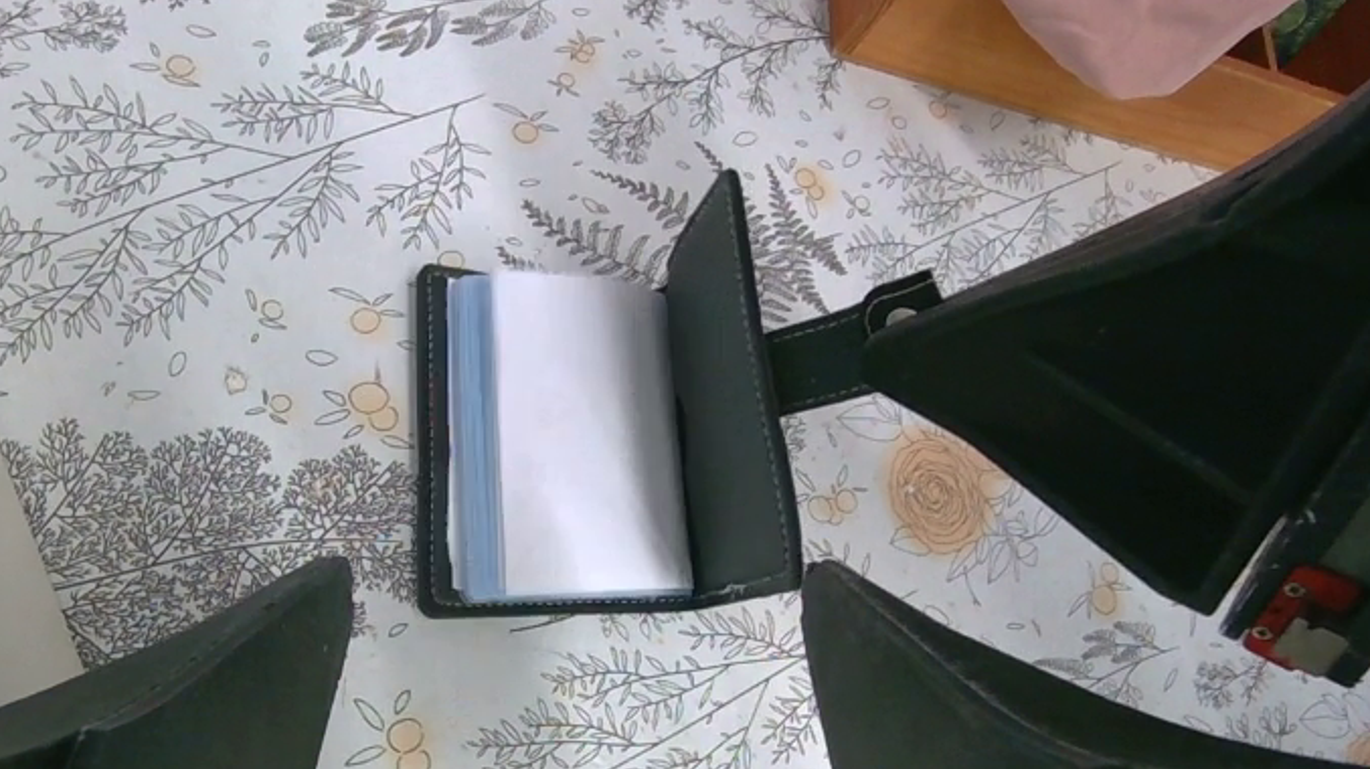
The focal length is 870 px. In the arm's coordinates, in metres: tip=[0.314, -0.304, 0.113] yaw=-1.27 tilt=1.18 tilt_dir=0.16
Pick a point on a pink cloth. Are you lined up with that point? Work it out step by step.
Pink cloth: at (1138, 27)
Going straight down, the gripper lands at: (469, 632)
Gap right in the image ≈ 0.204 m
Gap up in the image ≈ 0.198 m
Image right, in the arm's axes = (cos(yaw), sin(yaw)) = (cos(-1.27), sin(-1.27)) = (0.296, -0.955)
Image up, in the arm's axes = (-sin(yaw), cos(yaw)) = (0.955, 0.296)
Move = gap right × image right + gap up × image up = 0.204 × (0.296, -0.955) + 0.198 × (0.955, 0.296) = (0.249, -0.136) m
Goal = tip + move = (0.314, -0.304) + (0.249, -0.136) = (0.563, -0.440) m
Distance to move = √(0.249² + (-0.136)²) = 0.284 m
Lined up (within 0.02 m)? 0.284 ≥ 0.02, so no
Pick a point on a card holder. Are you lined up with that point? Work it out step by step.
Card holder: at (739, 488)
Going straight down, the gripper lands at: (469, 632)
Gap right in the image ≈ 0.056 m
Gap up in the image ≈ 0.032 m
Image right, in the arm's axes = (cos(yaw), sin(yaw)) = (cos(-1.27), sin(-1.27)) = (0.296, -0.955)
Image up, in the arm's axes = (-sin(yaw), cos(yaw)) = (0.955, 0.296)
Move = gap right × image right + gap up × image up = 0.056 × (0.296, -0.955) + 0.032 × (0.955, 0.296) = (0.047, -0.044) m
Goal = tip + move = (0.314, -0.304) + (0.047, -0.044) = (0.361, -0.348) m
Distance to move = √(0.047² + (-0.044)²) = 0.064 m
Lined up (within 0.02 m)? 0.064 ≥ 0.02, so no
